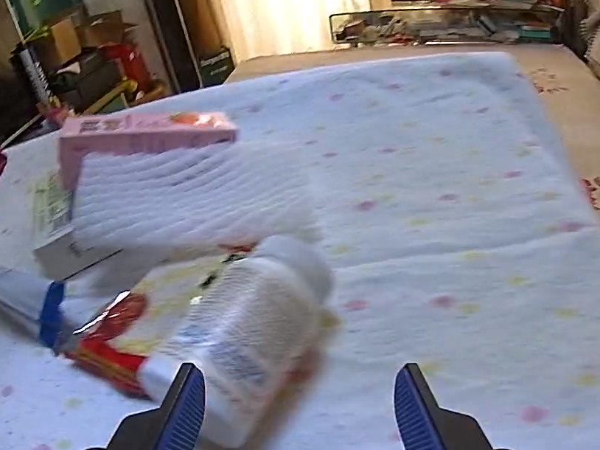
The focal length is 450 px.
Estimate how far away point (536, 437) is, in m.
0.15
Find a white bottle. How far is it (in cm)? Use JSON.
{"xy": [259, 317], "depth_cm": 16.6}
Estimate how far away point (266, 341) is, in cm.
16.5
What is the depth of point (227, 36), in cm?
263.9
